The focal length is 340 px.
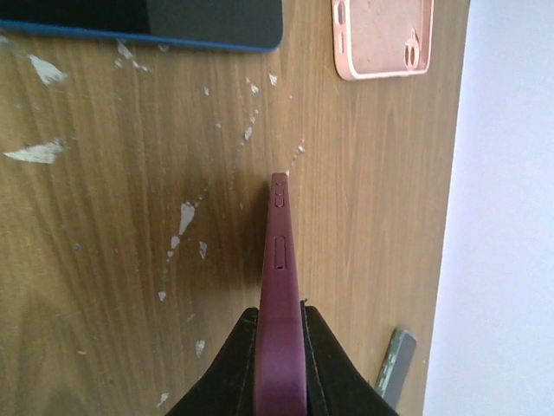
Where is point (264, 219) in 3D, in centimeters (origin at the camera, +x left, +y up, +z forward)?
(0.8, -0.6, 18.6)

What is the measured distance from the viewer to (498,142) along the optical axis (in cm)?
45.9

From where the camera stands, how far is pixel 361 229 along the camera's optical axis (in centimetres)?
28.1

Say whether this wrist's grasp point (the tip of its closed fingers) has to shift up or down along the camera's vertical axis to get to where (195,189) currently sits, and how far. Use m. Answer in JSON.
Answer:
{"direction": "up", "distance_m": 0.042}

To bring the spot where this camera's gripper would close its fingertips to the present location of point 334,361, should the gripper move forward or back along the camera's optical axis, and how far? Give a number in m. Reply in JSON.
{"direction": "back", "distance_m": 0.034}

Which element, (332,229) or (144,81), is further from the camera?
(332,229)

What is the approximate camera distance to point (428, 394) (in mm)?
612

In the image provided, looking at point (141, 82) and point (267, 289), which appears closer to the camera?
point (267, 289)

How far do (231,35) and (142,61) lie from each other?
3.8 centimetres

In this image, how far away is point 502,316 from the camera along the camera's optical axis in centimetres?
50.5

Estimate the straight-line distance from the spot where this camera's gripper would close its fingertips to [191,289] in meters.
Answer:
0.072

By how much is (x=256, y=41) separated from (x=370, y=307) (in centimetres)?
26.3

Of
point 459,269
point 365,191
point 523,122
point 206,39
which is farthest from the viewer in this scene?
point 459,269

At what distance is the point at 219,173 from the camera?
0.515ft

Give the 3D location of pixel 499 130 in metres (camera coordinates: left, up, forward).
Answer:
(-0.300, 0.107, 0.455)

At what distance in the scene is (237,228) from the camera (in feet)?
0.563

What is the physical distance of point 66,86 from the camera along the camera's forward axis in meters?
0.105

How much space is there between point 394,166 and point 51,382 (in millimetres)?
290

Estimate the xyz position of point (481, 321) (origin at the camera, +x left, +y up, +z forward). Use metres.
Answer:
(-0.319, -0.176, 0.526)

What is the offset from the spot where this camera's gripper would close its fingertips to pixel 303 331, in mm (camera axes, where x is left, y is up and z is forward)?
(-5, 6, -22)

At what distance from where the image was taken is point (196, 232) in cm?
15.2

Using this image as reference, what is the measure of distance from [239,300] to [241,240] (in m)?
0.033

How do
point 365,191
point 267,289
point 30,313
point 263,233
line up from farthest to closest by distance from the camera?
1. point 365,191
2. point 263,233
3. point 30,313
4. point 267,289

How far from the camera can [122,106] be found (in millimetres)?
119

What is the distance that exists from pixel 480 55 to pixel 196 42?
18.37 inches

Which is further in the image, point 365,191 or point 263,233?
point 365,191

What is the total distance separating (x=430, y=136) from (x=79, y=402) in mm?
390
